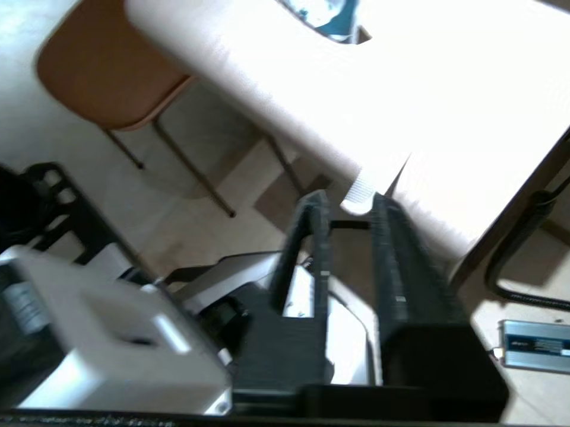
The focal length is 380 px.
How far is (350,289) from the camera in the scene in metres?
1.03

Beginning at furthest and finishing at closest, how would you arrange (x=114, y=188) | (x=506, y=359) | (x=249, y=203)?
(x=114, y=188)
(x=249, y=203)
(x=506, y=359)

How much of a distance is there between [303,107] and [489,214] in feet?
0.59

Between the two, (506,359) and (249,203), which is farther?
(249,203)

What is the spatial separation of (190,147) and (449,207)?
1196mm

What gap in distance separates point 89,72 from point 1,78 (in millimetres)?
1303

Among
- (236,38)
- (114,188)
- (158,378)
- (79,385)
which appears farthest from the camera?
(114,188)

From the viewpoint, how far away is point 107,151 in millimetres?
1481

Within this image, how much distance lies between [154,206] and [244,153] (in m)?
0.36

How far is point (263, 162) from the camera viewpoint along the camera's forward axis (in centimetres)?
124.7

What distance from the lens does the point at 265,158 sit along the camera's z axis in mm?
1255

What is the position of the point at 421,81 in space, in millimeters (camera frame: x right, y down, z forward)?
(115, -112, 314)

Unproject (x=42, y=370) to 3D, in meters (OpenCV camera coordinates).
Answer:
(-0.151, 0.099, 0.252)

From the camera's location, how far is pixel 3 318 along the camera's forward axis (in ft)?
0.86

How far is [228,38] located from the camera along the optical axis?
1.283 ft

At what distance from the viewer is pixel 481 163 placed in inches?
10.91

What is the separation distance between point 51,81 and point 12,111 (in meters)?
1.03

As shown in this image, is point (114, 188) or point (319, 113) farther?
point (114, 188)

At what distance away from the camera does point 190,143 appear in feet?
4.49

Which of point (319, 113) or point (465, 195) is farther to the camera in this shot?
point (319, 113)

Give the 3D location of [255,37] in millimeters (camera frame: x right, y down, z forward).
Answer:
(-28, -174, 382)

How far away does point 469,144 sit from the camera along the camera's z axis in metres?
0.28

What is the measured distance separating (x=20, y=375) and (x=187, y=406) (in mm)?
186
